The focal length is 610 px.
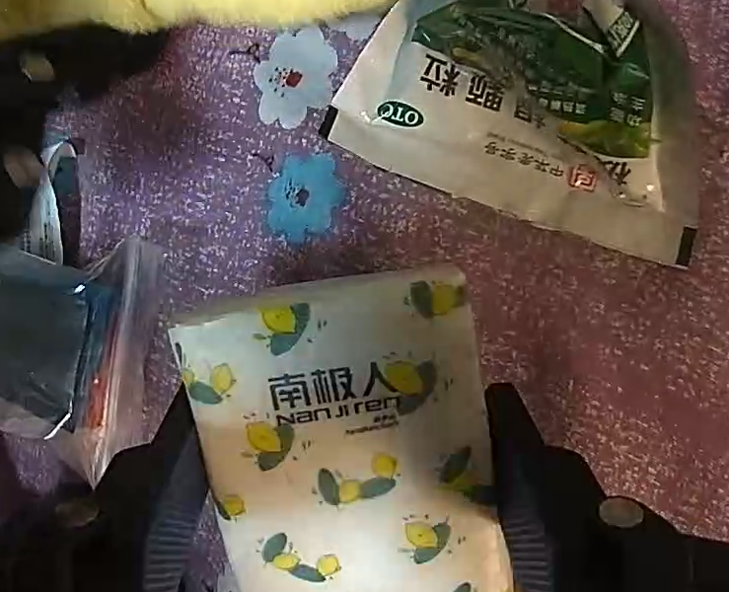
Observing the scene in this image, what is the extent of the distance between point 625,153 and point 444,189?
0.041m

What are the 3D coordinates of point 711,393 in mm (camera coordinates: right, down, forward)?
(77, 23, 118)

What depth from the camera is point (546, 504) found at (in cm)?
8.4

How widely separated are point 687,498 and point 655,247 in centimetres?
5.9

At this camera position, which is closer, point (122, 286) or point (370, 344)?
point (370, 344)

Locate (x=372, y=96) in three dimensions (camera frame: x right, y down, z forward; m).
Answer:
(0.002, -0.042, 0.123)

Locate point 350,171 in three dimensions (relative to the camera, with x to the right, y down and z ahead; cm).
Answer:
(-0.3, -2.9, 13.9)

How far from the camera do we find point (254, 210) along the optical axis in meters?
0.146

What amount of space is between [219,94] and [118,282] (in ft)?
0.178

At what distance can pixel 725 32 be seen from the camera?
0.364ft

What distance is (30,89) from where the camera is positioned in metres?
0.096

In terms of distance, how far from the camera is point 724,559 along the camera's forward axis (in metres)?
0.072

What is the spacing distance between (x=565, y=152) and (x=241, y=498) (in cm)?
9.5

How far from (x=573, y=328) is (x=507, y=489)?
0.044m

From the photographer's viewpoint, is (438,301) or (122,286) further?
(122,286)

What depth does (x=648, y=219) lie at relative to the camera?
0.392 ft

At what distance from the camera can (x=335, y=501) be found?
4.11 inches

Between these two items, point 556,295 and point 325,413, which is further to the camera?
point 556,295

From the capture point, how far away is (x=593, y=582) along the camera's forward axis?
0.233ft

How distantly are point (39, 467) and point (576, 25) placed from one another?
197 millimetres

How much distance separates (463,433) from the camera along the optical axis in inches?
4.03
